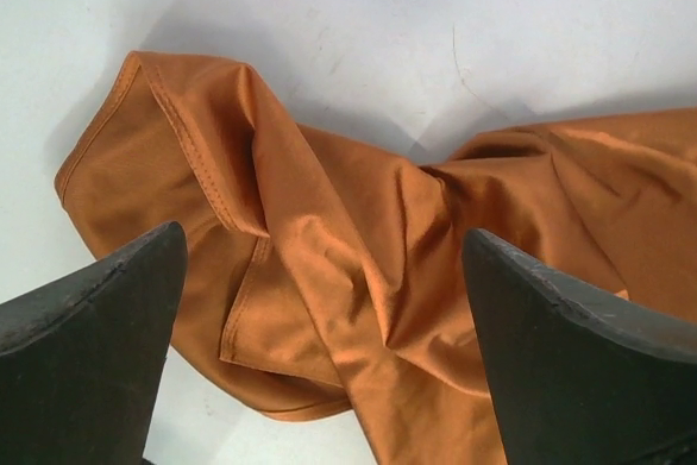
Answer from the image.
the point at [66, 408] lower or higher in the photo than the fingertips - lower
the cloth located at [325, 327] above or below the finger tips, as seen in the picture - below
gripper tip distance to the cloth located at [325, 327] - 17.1 centimeters
